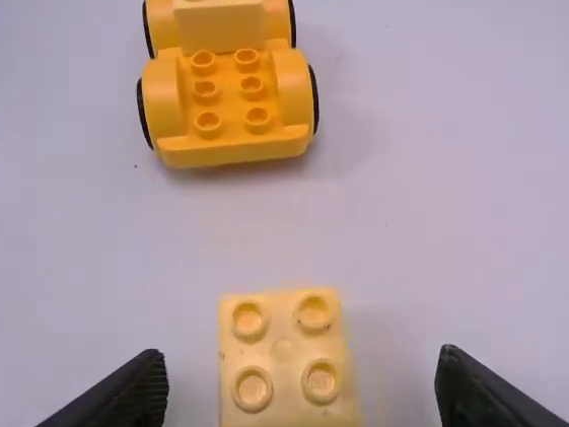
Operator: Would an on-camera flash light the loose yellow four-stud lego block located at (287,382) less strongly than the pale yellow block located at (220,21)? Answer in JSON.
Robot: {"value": "no"}
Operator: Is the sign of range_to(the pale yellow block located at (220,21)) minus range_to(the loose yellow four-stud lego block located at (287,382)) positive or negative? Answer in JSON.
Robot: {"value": "positive"}
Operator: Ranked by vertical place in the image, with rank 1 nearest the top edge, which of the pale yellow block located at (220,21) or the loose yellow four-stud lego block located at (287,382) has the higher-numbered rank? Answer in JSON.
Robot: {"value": "the loose yellow four-stud lego block"}
